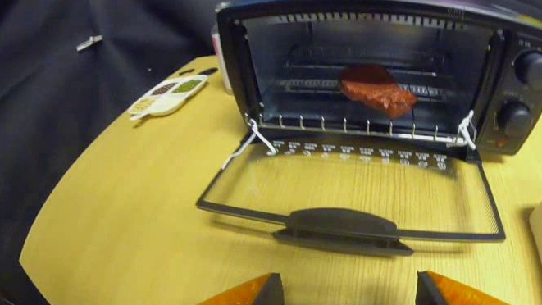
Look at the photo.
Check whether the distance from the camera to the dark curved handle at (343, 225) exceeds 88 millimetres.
Yep.
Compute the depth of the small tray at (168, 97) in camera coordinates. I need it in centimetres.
52.5 centimetres.
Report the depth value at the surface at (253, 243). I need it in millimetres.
241 millimetres.
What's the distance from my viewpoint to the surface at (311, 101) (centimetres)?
33.9 centimetres.
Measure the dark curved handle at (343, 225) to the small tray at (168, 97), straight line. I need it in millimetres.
475 millimetres.
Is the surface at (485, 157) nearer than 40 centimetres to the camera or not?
Yep.
